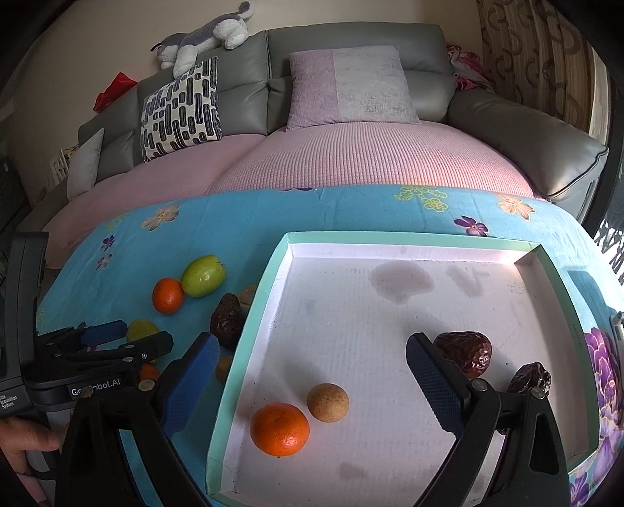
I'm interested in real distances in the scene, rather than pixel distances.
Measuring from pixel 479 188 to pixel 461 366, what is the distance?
381 mm

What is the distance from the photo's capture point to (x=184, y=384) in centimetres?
7.1

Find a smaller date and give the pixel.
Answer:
[530,378]

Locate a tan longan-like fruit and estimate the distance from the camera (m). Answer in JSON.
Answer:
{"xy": [327, 401], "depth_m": 0.126}

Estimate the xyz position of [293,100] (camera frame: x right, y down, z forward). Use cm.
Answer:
(-5.8, -53.9, 63.1)

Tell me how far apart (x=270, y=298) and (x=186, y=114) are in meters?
0.868

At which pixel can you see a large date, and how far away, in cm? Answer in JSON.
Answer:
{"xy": [463, 353], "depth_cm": 12.7}

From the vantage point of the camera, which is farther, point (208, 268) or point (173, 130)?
point (173, 130)

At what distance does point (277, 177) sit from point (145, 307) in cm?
31.9

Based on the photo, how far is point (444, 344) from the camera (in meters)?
0.141

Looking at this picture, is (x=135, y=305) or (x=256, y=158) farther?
(x=256, y=158)

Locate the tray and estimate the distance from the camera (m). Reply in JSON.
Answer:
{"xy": [410, 236], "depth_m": 0.213}

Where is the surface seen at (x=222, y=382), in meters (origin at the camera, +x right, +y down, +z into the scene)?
(-0.066, 0.086, 0.156)

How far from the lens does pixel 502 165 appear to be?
14.30 inches

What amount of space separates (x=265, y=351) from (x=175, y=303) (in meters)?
0.111

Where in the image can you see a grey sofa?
(360, 36)

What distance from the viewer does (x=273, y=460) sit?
120mm

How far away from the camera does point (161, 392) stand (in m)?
0.060

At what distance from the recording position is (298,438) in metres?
0.110

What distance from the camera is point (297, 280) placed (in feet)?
0.741

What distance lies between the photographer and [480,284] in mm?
191

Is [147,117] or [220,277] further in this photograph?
[147,117]
